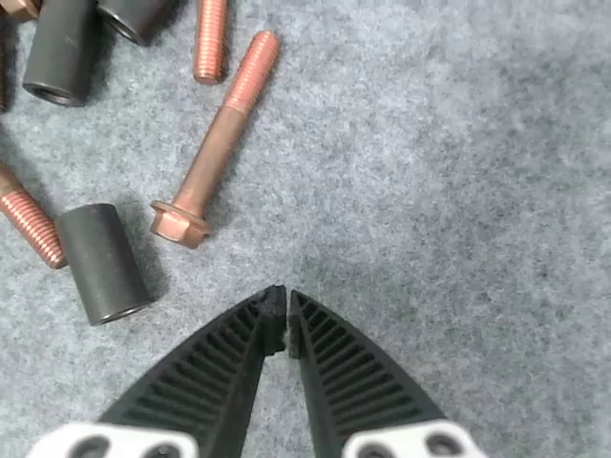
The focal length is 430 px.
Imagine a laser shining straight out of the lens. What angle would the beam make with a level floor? Approx. 83 deg
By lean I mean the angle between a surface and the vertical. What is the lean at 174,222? Approx. 84 deg
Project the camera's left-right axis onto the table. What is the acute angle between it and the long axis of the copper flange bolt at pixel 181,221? Approx. 72 deg
